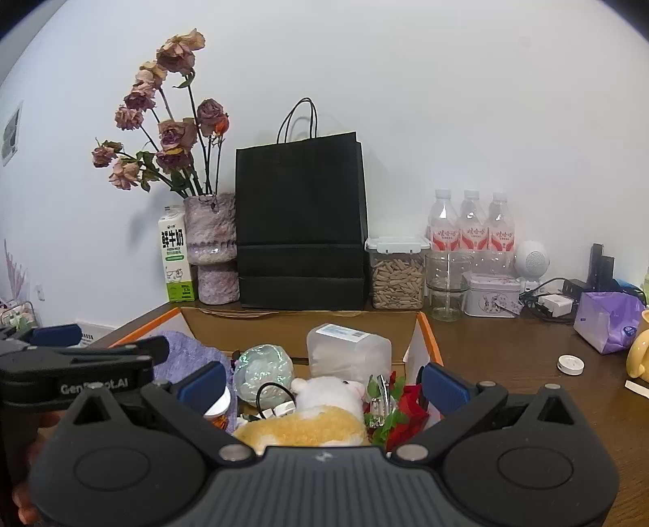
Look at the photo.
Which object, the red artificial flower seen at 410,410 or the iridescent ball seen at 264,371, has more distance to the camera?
The iridescent ball.
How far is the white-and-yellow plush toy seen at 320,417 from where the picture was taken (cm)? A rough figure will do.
19 cm.
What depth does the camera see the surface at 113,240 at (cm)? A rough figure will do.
82 cm.
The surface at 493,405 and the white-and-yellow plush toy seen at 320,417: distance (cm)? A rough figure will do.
14 cm.
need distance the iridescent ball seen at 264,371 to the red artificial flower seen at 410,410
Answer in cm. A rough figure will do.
14 cm.
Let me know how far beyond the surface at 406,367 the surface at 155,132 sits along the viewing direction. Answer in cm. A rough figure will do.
34 cm.
